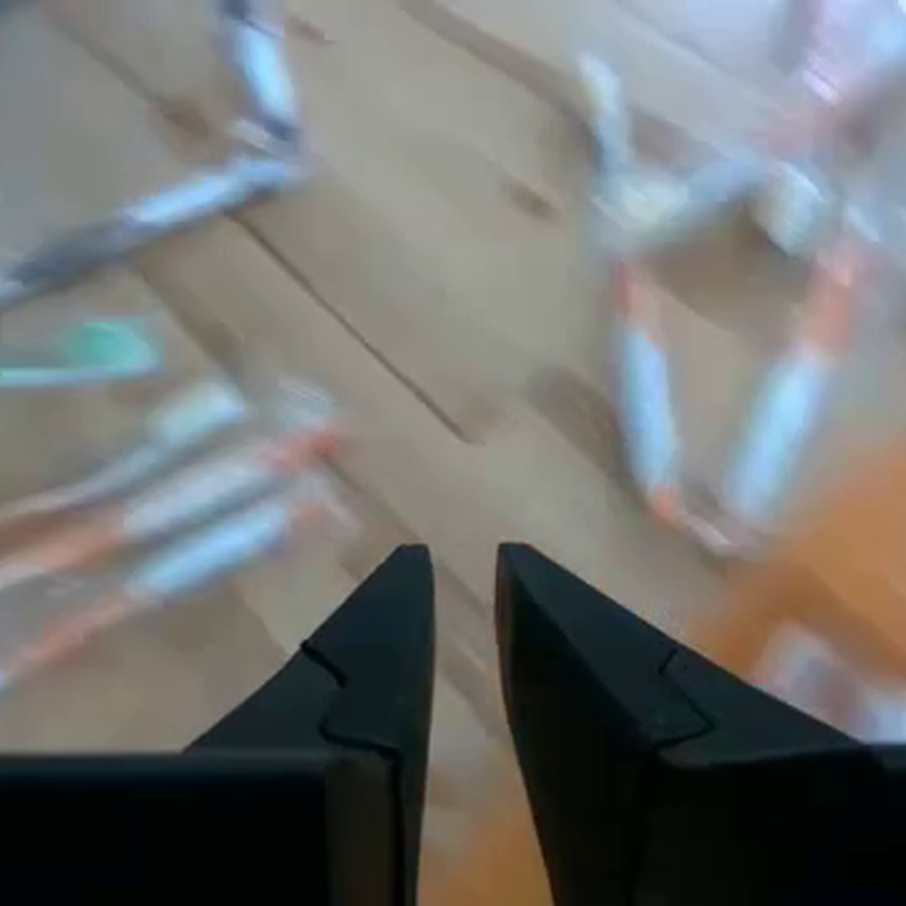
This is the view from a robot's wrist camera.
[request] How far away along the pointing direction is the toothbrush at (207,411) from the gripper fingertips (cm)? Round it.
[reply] 19 cm
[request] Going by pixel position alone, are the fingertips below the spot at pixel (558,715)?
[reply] no
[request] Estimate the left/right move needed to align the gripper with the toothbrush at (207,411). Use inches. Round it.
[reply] 3 in left
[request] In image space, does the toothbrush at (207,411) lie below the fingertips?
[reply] no
